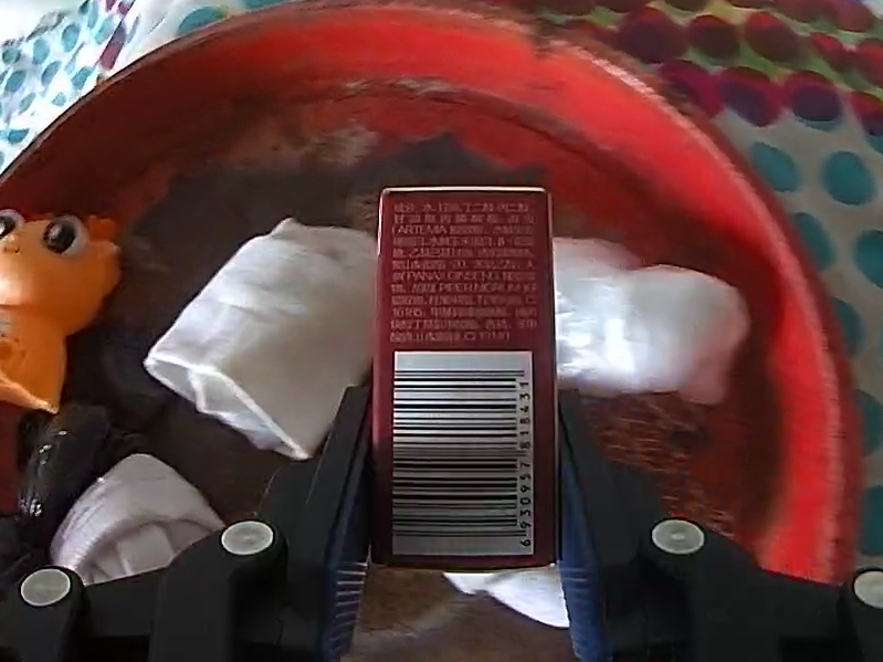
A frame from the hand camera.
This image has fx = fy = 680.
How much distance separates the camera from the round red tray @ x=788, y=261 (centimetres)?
~18.9 cm

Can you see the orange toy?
yep

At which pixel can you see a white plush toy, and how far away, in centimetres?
I'd need a view that shows the white plush toy, and this one doesn't.

